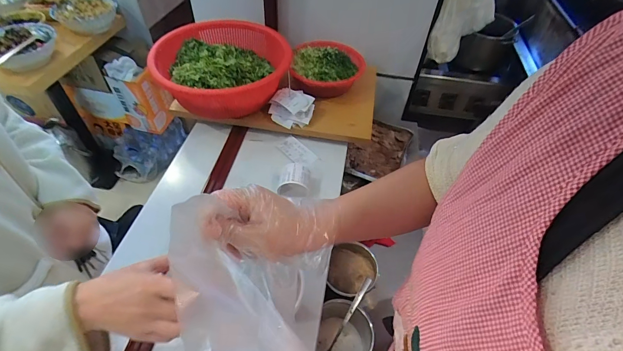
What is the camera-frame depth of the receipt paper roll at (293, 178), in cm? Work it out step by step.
Edges: (293, 162), (293, 198)
Actual size across the view ≈ 7.6 cm
Apparent size = 198 − 162 = 36 px
Focal length ≈ 330 px
Depth = focal length × actual size ÷ apparent size = 330 × 7.6 ÷ 36 = 69.7 cm
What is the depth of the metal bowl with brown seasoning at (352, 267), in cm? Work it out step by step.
Edges: (352, 242), (352, 298)
Actual size across the view ≈ 11.1 cm
Apparent size = 298 − 242 = 56 px
Depth = focal length × actual size ÷ apparent size = 330 × 11.1 ÷ 56 = 65.4 cm
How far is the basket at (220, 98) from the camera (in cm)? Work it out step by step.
Edges: (146, 65), (291, 65)
Actual size across the view ≈ 34.4 cm
Apparent size = 291 − 146 = 145 px
Depth = focal length × actual size ÷ apparent size = 330 × 34.4 ÷ 145 = 78.3 cm
